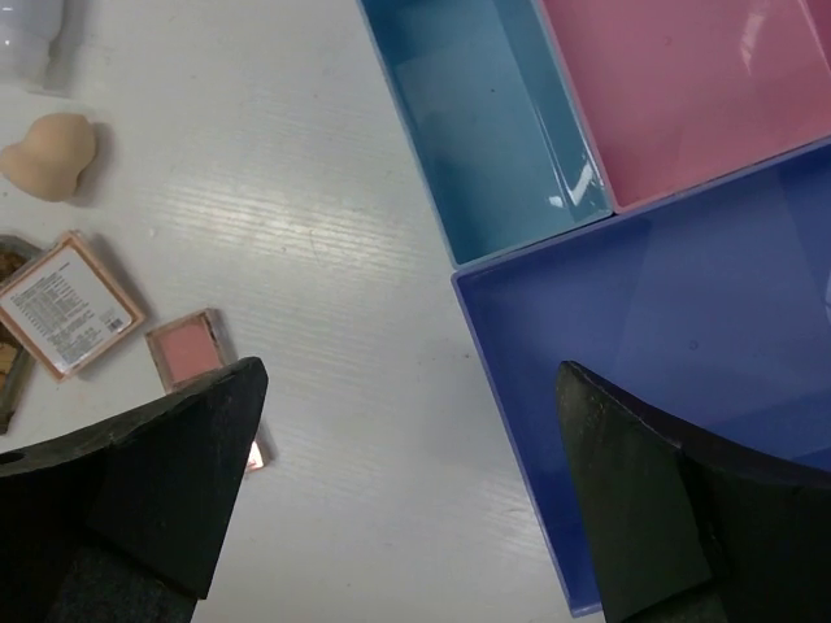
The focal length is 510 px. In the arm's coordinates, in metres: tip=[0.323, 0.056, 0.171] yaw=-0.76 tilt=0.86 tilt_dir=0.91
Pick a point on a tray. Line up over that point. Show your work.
Tray: pixel (694, 301)
Going straight down, the gripper lands at: (451, 335)
Offset right in the picture ≈ 0.137 m
Offset up in the picture ≈ 0.020 m
Picture right, in the arm's axes = (cos(yaw), sin(yaw)) = (cos(-0.76), sin(-0.76)) = (0.725, -0.689)
Picture up, in the arm's axes = (-sin(yaw), cos(yaw)) = (0.689, 0.725)
Move = offset right × picture right + offset up × picture up = 0.137 × (0.725, -0.689) + 0.020 × (0.689, 0.725) = (0.113, -0.080) m
Goal = tip + move = (0.323, 0.056) + (0.113, -0.080) = (0.436, -0.024) m
Length of the move = √(0.113² + (-0.080)²) = 0.138 m
Lined up before moving (within 0.02 m)? 0.138 ≥ 0.02, so no
